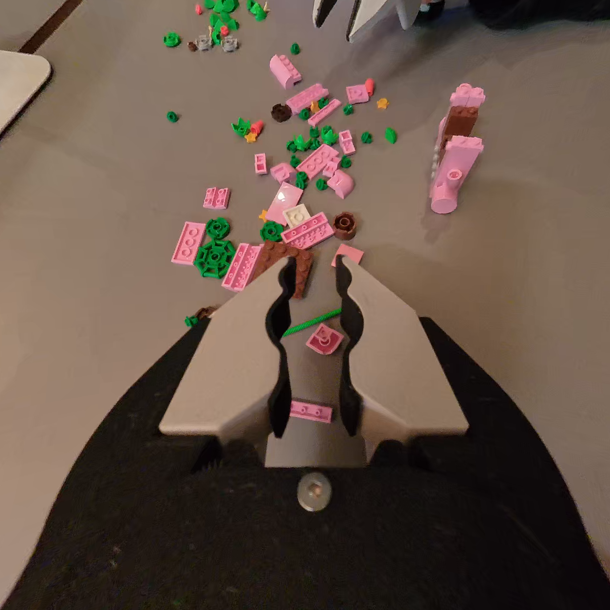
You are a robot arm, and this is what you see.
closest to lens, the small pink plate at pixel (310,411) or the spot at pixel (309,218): The small pink plate at pixel (310,411)
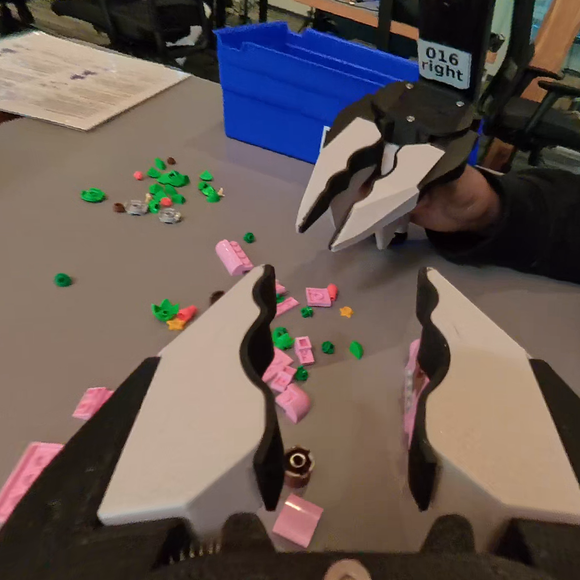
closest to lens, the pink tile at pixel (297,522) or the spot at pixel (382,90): The pink tile at pixel (297,522)
